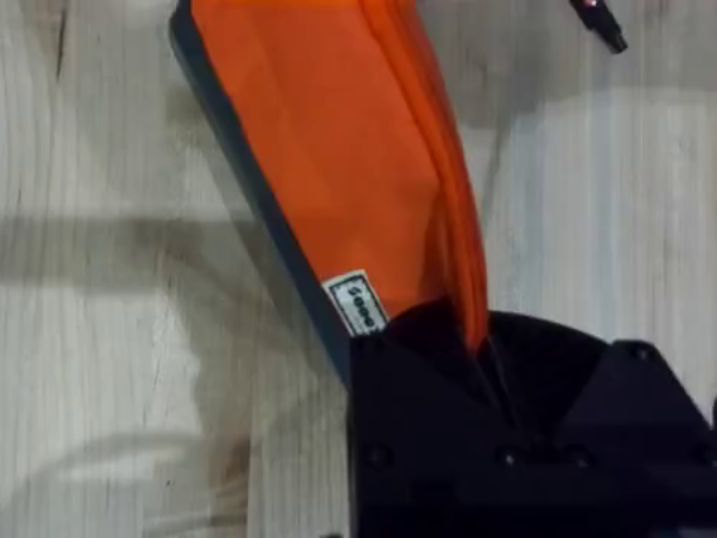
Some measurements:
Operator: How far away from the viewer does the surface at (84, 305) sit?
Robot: The distance between the lens and the surface at (84, 305) is 23.2 centimetres.
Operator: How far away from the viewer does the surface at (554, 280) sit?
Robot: The distance between the lens and the surface at (554, 280) is 31.2 centimetres.
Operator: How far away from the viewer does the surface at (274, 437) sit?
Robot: The distance between the lens and the surface at (274, 437) is 25.5 centimetres.
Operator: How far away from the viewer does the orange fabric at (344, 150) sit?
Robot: The distance between the lens and the orange fabric at (344, 150) is 19.0 centimetres.
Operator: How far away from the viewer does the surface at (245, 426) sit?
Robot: The distance between the lens and the surface at (245, 426) is 25.1 centimetres.
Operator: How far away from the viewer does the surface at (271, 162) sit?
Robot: The distance between the lens and the surface at (271, 162) is 20.3 centimetres.
